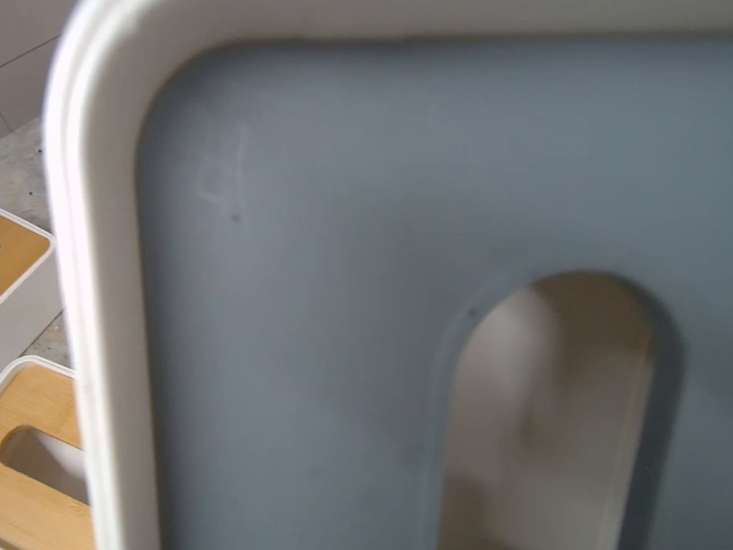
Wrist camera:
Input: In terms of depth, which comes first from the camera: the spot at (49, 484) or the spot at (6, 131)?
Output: the spot at (49, 484)
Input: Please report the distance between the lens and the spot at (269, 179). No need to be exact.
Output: 2in
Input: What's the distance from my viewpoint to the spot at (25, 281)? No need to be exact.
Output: 13in
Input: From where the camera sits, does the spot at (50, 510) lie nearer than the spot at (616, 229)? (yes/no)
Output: no
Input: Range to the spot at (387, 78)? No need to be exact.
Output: 2in
